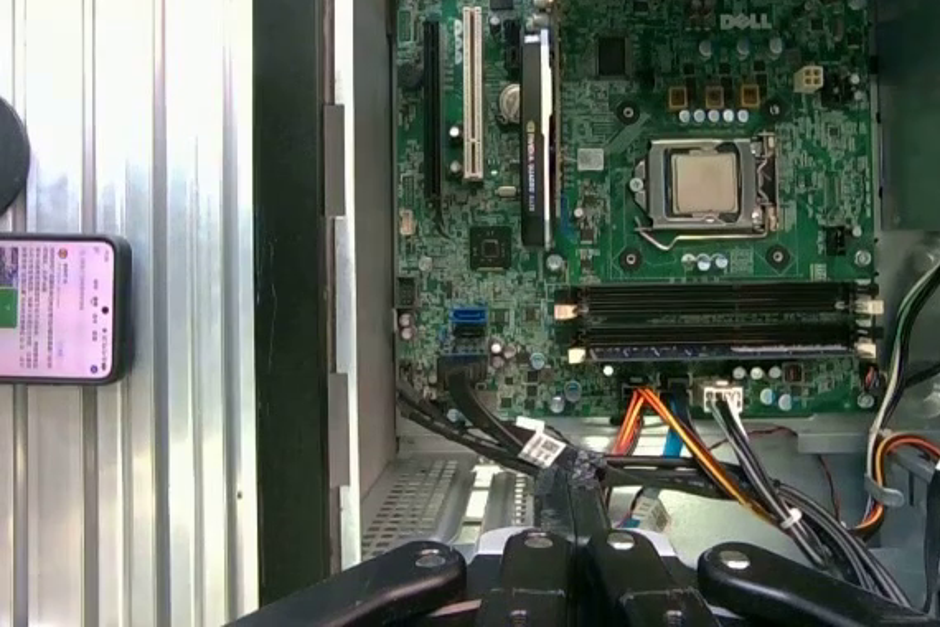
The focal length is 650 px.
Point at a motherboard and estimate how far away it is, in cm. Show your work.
Position in the image: (660, 165)
Edge pixels: (396, 181), (873, 181)
Apparent size = 873 - 396 = 477 px
True size ≈ 24.6 cm
Distance = focal length × true size / apparent size = 650 × 24.6 / 477 = 33.5 cm
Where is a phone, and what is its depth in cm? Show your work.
Position in the image: (58, 307)
Edge pixels: (66, 235), (66, 383)
Apparent size = 383 - 235 = 148 px
True size ≈ 7.9 cm
Distance = focal length × true size / apparent size = 650 × 7.9 / 148 = 34.7 cm
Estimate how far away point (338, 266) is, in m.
0.18
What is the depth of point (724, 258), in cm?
32.6
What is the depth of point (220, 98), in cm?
35.7
